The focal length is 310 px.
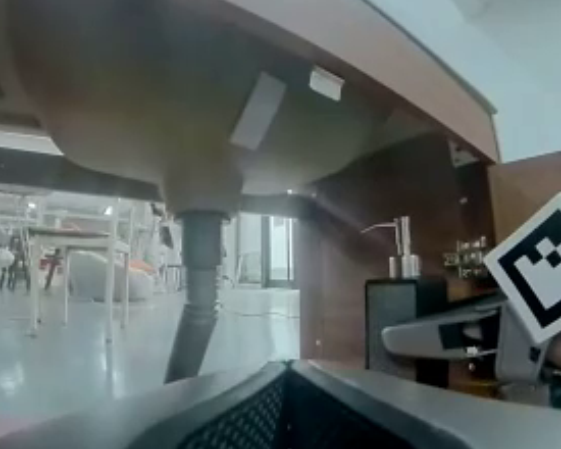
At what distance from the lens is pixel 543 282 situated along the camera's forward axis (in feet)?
0.457

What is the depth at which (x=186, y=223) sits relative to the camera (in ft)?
0.940

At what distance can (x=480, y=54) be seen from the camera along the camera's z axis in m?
2.147

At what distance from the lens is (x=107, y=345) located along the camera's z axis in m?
1.029

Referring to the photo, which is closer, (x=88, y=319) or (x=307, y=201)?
(x=307, y=201)

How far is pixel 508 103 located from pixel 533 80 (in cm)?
26.0

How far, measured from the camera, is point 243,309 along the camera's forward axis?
7.361 ft

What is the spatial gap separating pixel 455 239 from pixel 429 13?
325.8 centimetres

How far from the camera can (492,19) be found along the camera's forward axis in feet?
6.616

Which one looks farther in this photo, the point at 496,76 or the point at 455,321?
the point at 496,76

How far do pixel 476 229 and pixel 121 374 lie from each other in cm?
90.2

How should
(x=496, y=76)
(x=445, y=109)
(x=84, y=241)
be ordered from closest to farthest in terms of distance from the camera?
(x=445, y=109), (x=84, y=241), (x=496, y=76)

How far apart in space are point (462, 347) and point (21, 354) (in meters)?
1.152

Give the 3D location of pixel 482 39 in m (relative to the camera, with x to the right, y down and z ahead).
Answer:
(1.725, -1.574, 2.119)

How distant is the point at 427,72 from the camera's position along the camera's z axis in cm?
23.4

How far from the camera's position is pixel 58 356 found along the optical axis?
2.668ft

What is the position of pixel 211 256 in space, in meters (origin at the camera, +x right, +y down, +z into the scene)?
(-0.066, 0.030, 0.288)

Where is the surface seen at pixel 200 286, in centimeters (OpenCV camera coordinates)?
(-7.5, 5.9, 28.5)

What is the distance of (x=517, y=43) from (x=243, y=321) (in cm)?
289.9

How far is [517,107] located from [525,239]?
8.552 feet

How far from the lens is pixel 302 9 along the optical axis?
154 millimetres

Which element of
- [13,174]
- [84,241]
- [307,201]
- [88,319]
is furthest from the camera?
[88,319]

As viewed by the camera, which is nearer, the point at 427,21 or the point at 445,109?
the point at 445,109
